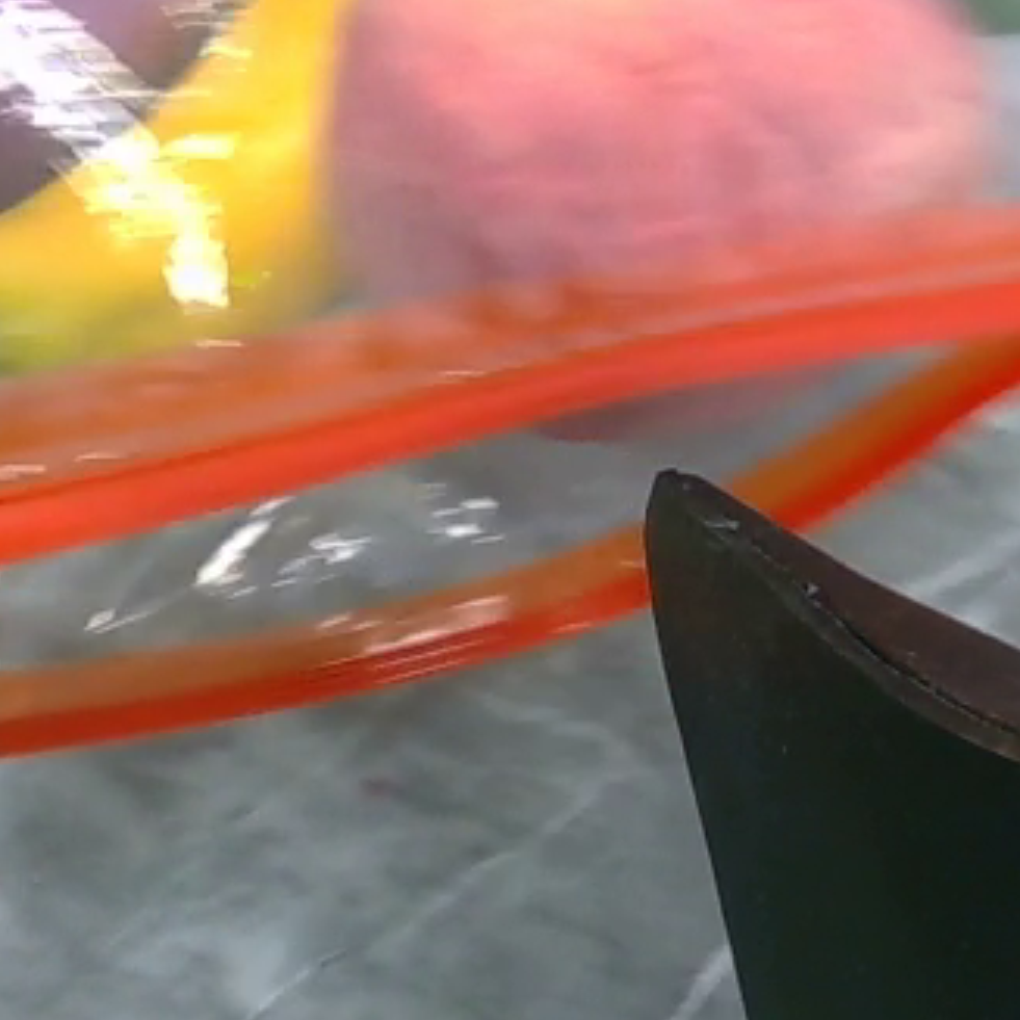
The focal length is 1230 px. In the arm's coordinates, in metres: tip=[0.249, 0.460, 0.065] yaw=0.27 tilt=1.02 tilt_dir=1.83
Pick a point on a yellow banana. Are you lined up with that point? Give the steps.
Yellow banana: pixel (185, 235)
Where the gripper would land if lowered straight down: (314, 504)
Gap right in the image ≈ -0.021 m
Gap up in the image ≈ 0.042 m
Image right, in the arm's axes = (cos(yaw), sin(yaw)) = (cos(0.27), sin(0.27)) = (0.964, 0.267)
Image up, in the arm's axes = (-sin(yaw), cos(yaw)) = (-0.267, 0.964)
Move = gap right × image right + gap up × image up = -0.021 × (0.964, 0.267) + 0.042 × (-0.267, 0.964) = (-0.031, 0.035) m
Target = tip + move = (0.249, 0.460) + (-0.031, 0.035) = (0.218, 0.495) m
Distance to move = √((-0.031)² + 0.035²) = 0.047 m
Lined up (within 0.02 m)? 0.047 ≥ 0.02, so no
